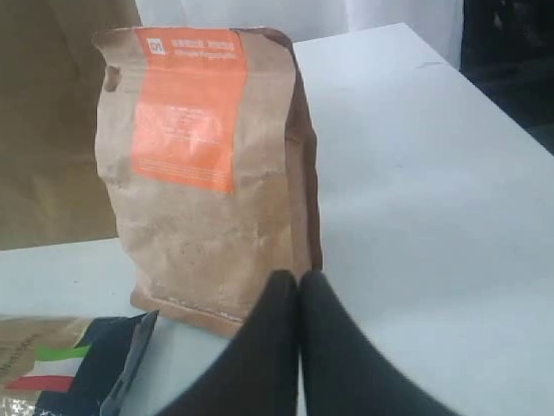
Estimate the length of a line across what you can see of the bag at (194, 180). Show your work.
Actual size ≈ 13.3 cm
Endpoints: (107, 184), (316, 175)
Size in pixels = √((316 - 107)² + (184 - 175)²) = 209 px
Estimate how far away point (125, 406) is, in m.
0.305
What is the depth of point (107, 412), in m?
0.284
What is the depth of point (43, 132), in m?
0.370
